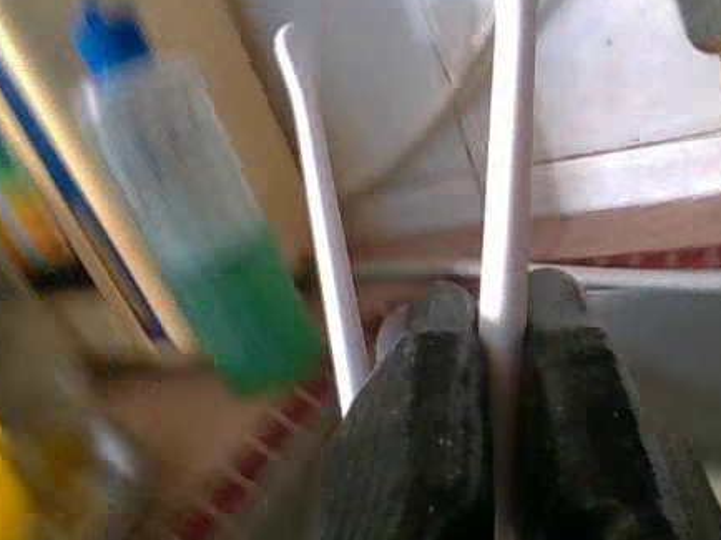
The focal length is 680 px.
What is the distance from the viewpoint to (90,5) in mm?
345

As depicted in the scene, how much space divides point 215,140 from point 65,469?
0.162 meters

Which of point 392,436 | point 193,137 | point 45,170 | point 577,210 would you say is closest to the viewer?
point 392,436

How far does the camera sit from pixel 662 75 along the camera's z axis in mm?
348

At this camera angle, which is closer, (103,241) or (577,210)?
(103,241)

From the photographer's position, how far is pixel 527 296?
80 mm

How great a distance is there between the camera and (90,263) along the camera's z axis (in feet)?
1.211

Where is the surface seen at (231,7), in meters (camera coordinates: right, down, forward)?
(-0.085, -0.175, 0.450)

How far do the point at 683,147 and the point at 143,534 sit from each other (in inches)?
13.17

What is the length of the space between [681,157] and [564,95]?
3.01 inches

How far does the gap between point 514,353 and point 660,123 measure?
334 mm

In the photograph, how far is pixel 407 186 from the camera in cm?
45.9

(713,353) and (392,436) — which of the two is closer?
(392,436)

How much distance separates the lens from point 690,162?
363 millimetres

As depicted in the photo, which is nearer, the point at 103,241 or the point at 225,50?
the point at 103,241

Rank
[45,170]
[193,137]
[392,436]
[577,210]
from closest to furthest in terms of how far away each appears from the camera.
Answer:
[392,436] → [193,137] → [45,170] → [577,210]

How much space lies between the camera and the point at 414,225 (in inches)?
18.53

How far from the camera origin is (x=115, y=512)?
0.282 metres

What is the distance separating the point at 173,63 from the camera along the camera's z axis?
0.308 meters

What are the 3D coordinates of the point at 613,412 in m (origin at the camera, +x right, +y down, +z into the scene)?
(0.025, 0.014, 0.064)

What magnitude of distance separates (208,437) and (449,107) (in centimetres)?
24.1

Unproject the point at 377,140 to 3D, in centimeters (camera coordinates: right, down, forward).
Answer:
(1.2, -8.8, 45.3)

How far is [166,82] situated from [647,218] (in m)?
0.264
